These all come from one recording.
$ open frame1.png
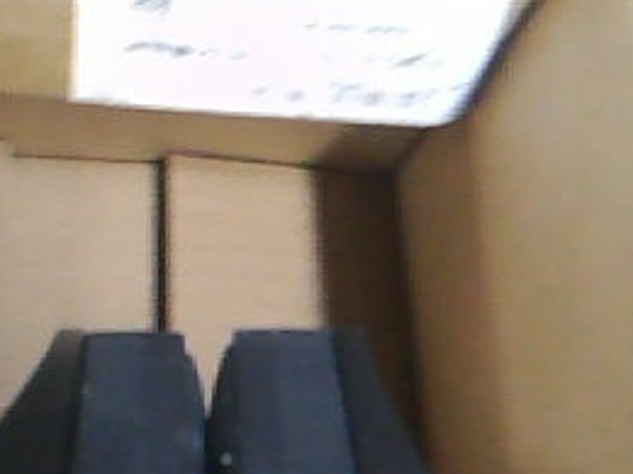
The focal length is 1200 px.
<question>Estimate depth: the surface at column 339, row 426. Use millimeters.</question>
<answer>About 91 mm.</answer>
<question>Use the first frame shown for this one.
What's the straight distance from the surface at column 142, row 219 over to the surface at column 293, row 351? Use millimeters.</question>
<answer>About 262 mm.</answer>
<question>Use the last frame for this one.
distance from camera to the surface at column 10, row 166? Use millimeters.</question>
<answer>About 348 mm.</answer>
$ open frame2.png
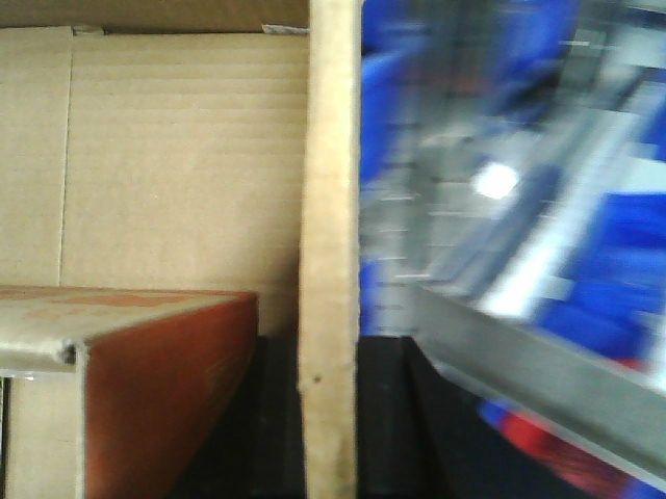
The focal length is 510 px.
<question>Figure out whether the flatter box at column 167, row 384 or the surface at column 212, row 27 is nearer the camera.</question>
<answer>The flatter box at column 167, row 384.</answer>
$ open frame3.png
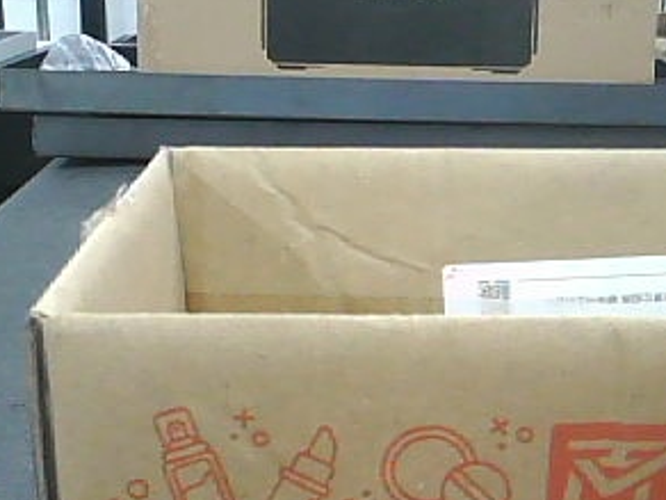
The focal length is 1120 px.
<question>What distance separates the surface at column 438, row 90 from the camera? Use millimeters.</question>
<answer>About 987 mm.</answer>
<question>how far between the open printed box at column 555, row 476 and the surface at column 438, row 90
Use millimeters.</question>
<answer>About 785 mm.</answer>
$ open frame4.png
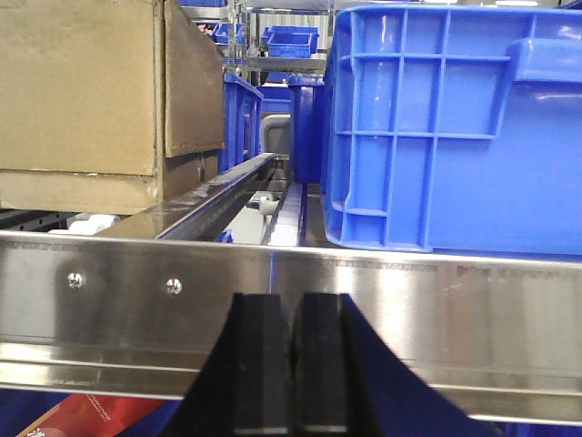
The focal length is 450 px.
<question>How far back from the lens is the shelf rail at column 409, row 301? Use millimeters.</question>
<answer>About 259 mm.</answer>
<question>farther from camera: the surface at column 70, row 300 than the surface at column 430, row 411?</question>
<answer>Yes.</answer>
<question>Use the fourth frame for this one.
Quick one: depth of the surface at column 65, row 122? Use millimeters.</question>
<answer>About 408 mm.</answer>
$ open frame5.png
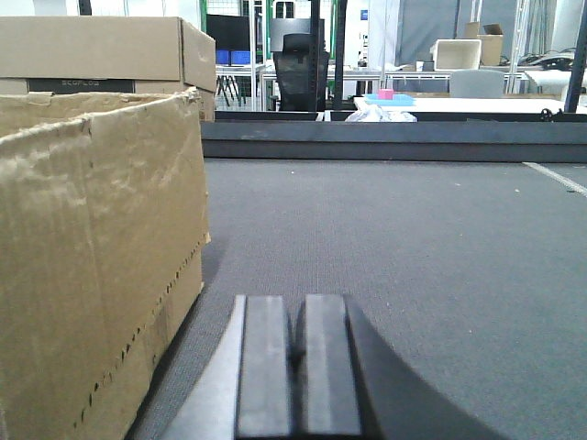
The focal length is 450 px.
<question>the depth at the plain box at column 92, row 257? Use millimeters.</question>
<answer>About 221 mm.</answer>
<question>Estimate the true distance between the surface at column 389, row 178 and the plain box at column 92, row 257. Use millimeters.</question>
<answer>About 712 mm.</answer>
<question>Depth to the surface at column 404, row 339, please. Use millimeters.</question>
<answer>About 387 mm.</answer>
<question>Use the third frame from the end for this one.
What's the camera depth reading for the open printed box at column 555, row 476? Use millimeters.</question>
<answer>About 225 mm.</answer>
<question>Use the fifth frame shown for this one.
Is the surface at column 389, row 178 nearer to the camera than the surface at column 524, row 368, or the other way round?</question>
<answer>The surface at column 524, row 368.</answer>
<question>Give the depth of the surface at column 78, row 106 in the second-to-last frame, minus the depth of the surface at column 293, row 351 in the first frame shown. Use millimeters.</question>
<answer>307 mm.</answer>
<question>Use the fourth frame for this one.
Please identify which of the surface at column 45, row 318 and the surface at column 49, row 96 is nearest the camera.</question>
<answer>The surface at column 45, row 318.</answer>
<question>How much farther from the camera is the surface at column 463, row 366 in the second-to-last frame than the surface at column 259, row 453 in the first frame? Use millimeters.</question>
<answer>170 mm.</answer>
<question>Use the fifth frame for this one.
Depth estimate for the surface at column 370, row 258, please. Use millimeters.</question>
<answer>About 535 mm.</answer>
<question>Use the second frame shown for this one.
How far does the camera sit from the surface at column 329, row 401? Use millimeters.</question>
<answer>About 79 mm.</answer>
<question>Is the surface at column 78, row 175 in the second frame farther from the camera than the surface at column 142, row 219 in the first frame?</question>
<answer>No.</answer>
